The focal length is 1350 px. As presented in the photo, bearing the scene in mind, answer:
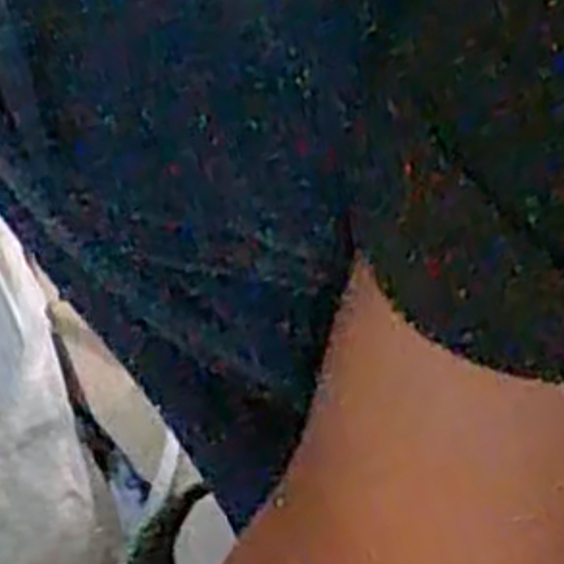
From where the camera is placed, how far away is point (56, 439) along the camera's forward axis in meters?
0.675

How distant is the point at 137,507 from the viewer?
2.260ft

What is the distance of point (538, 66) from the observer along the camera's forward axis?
1.187 ft

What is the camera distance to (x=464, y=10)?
356 mm

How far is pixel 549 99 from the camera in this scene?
366mm

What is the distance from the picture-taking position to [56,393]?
69.3 centimetres

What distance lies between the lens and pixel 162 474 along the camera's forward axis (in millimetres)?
701

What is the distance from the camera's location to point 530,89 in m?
0.365

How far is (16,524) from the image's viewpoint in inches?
24.90
